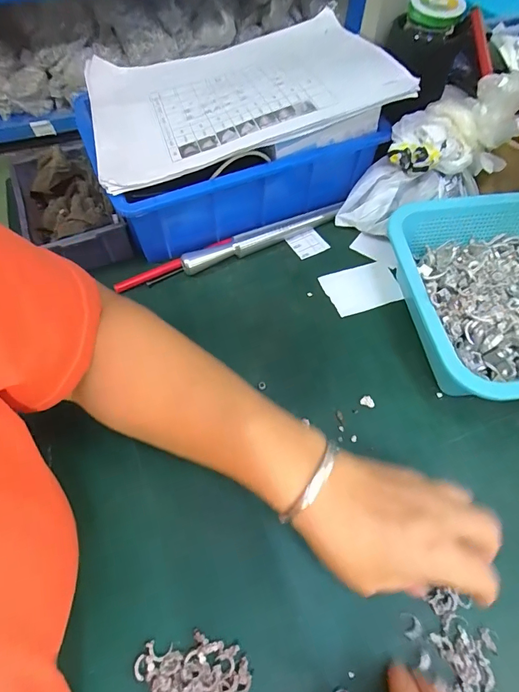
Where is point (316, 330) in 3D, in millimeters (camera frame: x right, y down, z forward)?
(56, -16, 378)

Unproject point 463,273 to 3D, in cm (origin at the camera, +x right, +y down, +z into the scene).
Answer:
(16.5, -6.0, 31.8)

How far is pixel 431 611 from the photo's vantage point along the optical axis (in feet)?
0.88

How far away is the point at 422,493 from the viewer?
0.767 ft

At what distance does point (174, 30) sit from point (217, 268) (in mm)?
1903

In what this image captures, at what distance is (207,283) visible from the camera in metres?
0.40

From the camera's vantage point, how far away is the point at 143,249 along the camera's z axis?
421mm

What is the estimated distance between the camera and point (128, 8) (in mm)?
1731

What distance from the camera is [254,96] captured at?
1.264 ft

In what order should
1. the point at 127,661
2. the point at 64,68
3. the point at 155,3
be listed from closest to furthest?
the point at 127,661 → the point at 155,3 → the point at 64,68

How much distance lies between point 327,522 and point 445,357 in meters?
0.15

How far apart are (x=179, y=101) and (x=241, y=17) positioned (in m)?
1.56

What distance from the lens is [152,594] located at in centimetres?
27.2

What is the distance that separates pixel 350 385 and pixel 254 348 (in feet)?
0.31

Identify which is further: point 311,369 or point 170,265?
point 170,265

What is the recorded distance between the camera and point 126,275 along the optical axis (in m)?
0.40

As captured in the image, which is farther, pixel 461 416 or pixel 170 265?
pixel 170 265

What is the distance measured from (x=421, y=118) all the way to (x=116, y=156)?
30.3 centimetres

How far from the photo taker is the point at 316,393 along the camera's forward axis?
34.6cm

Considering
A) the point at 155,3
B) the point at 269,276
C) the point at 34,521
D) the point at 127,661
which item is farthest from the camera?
the point at 155,3

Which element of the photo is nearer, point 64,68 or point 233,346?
point 233,346

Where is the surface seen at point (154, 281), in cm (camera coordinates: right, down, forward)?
(-11.2, -6.9, 40.3)

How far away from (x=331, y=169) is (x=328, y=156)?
1.8 cm
